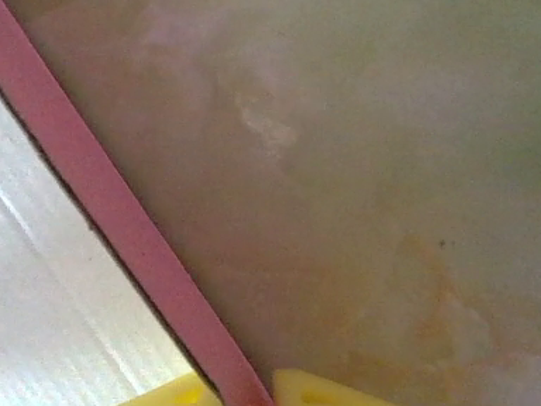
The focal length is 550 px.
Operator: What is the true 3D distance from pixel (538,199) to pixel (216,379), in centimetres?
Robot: 5.4 centimetres
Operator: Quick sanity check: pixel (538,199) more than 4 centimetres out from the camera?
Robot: yes
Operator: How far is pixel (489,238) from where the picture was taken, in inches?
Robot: 3.2 inches
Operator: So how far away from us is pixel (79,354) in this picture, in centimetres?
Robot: 11.5 centimetres
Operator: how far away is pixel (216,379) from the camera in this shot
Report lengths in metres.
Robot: 0.086 metres
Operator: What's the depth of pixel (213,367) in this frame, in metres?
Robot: 0.093 metres
